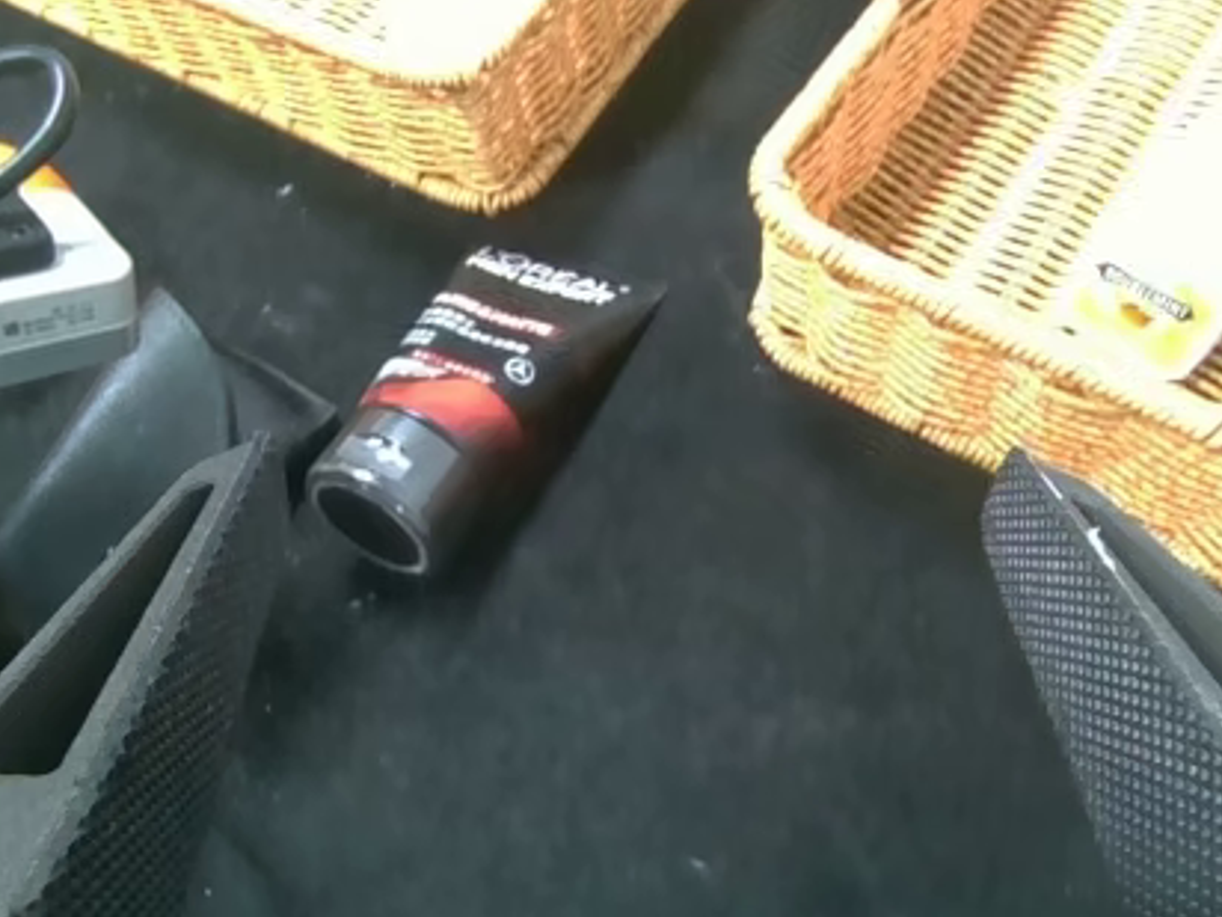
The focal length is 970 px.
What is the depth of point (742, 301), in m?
0.325
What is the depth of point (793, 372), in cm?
31.2
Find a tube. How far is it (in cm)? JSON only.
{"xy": [487, 390], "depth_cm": 29.0}
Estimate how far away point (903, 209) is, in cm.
32.4
